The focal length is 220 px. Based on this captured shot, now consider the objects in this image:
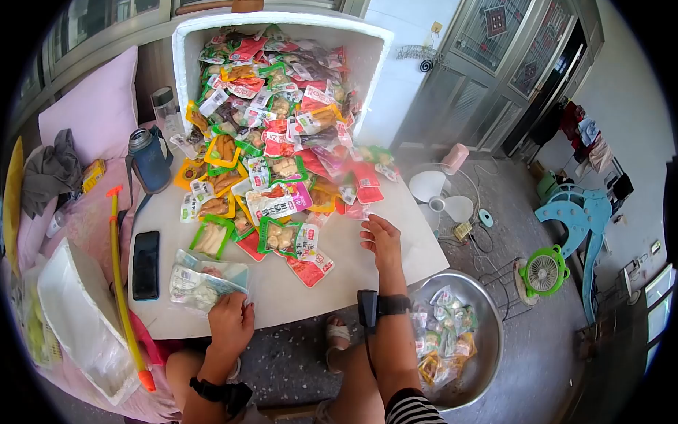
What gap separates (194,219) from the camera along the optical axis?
17.19 inches

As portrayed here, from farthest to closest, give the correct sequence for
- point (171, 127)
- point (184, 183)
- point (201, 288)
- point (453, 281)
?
point (453, 281)
point (171, 127)
point (184, 183)
point (201, 288)

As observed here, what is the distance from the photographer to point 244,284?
383mm

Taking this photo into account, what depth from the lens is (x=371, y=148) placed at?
67.0 centimetres

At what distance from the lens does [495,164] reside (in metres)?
2.022

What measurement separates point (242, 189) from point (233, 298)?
0.840 feet

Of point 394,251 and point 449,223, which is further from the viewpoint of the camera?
point 449,223

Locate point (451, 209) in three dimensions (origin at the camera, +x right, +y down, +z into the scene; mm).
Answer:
(539, -14, 974)

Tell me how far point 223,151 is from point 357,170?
13.64 inches

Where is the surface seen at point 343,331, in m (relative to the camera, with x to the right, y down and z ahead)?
(0.018, 0.454, 0.763)

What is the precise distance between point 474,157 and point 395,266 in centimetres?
197.1

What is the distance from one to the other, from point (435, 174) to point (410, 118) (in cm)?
47.7

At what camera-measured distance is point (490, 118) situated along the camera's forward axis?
1448 millimetres

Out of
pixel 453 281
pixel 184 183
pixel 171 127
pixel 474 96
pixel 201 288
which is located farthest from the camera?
pixel 474 96

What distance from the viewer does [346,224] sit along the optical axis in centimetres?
52.3

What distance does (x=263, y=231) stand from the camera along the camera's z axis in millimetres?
440

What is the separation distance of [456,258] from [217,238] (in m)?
1.242

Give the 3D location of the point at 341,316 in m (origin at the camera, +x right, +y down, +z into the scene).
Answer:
(0.009, 0.415, 0.824)

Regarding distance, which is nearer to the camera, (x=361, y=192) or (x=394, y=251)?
(x=394, y=251)

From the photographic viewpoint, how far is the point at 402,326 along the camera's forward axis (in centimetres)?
35.1

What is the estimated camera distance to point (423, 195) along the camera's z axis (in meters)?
1.017

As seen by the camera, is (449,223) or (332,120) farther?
(449,223)

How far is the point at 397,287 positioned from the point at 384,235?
0.346 feet
